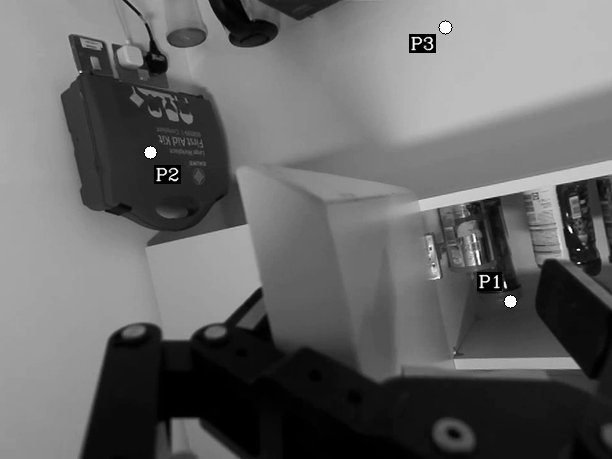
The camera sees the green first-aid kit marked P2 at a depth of 90.8 centimetres.
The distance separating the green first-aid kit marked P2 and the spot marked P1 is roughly 75.5 centimetres.
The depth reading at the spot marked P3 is 86.0 centimetres.
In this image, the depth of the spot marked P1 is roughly 76.4 centimetres.
